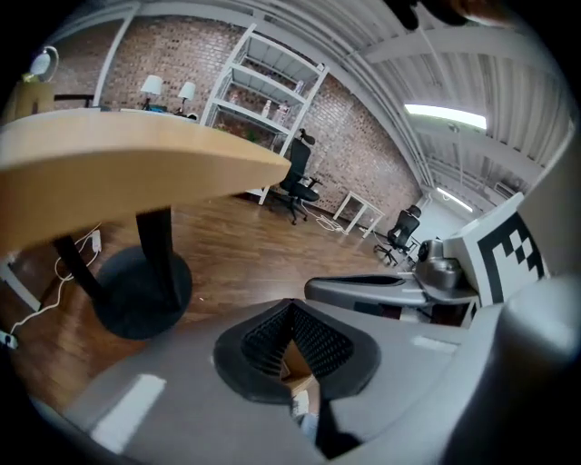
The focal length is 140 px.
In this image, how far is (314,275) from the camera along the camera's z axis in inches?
46.68

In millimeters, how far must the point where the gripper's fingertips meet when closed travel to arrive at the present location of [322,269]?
1292

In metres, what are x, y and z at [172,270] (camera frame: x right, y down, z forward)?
(-0.392, 0.134, 0.369)

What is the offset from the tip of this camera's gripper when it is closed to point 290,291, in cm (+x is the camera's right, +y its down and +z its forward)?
(-0.2, 38.2, 80.8)

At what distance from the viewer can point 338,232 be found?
2440 millimetres

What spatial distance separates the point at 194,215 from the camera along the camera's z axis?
3.509ft

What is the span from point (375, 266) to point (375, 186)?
2.113 m

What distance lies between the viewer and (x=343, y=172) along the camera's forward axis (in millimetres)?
2565

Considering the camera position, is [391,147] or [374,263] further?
[391,147]

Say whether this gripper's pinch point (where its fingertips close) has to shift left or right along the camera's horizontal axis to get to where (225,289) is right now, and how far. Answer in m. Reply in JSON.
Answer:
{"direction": "left", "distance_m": 0.377}

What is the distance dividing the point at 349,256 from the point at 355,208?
6.277 feet

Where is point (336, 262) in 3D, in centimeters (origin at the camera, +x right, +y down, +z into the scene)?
(55.6, 38.1, 153.7)

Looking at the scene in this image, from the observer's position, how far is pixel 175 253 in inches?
27.75

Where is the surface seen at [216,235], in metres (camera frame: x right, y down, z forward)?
(-0.582, 0.040, 1.018)

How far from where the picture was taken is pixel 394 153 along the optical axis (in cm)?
257.3

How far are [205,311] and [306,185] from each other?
95.68 inches

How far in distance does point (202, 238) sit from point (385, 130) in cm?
373.9

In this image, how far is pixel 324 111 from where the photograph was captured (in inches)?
69.88

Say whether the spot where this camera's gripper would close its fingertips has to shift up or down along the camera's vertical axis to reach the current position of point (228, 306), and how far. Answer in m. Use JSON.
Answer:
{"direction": "down", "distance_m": 0.354}

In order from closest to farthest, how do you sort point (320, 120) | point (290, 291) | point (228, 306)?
point (228, 306)
point (290, 291)
point (320, 120)

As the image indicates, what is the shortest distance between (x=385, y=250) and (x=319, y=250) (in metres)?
2.052

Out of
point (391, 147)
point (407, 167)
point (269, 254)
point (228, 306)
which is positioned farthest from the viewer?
point (407, 167)

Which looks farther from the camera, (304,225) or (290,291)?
(304,225)

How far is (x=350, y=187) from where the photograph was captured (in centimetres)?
284.2

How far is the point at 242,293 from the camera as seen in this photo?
0.746m

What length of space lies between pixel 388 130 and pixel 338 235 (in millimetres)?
2644

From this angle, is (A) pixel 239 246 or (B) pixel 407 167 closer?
(A) pixel 239 246
